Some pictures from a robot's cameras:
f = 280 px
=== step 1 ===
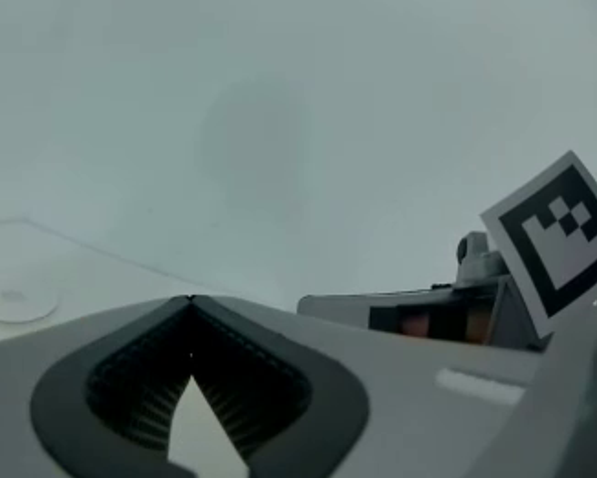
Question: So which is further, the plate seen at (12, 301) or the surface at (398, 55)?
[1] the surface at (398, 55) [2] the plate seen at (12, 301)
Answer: [1]

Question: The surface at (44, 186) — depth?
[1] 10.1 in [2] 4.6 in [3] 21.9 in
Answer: [3]

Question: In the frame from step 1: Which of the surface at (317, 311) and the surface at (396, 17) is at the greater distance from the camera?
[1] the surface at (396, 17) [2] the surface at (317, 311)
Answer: [1]

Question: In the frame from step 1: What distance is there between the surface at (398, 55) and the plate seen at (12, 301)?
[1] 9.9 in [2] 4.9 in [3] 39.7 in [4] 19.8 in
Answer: [3]

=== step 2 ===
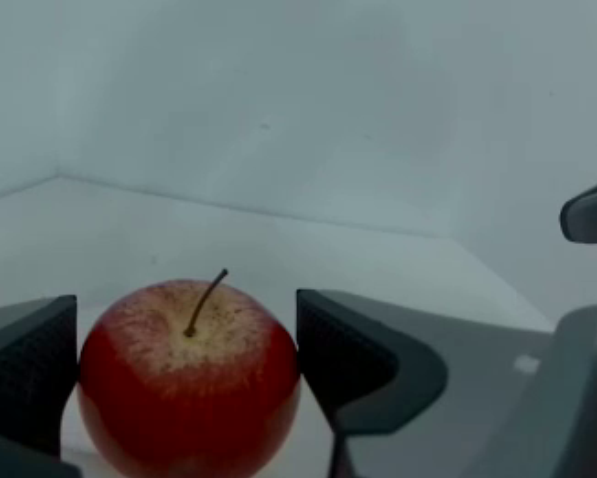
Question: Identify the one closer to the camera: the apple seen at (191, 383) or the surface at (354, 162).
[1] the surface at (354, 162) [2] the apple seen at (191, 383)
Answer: [2]

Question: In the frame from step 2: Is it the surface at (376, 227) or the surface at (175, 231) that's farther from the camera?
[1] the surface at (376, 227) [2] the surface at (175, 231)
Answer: [1]

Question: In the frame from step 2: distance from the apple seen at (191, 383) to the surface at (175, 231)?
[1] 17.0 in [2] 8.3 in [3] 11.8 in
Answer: [3]

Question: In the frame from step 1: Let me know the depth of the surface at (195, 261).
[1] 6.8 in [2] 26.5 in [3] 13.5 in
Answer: [2]

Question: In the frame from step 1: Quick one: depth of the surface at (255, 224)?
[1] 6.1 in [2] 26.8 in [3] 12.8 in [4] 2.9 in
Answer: [2]

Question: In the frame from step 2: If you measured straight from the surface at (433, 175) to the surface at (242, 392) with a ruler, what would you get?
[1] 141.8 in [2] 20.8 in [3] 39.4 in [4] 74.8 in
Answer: [2]

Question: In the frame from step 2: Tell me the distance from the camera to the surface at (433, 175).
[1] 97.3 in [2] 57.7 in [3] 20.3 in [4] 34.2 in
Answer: [3]

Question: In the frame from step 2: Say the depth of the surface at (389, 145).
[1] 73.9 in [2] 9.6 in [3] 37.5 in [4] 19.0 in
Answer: [4]

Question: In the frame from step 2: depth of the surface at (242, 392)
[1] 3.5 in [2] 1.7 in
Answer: [1]

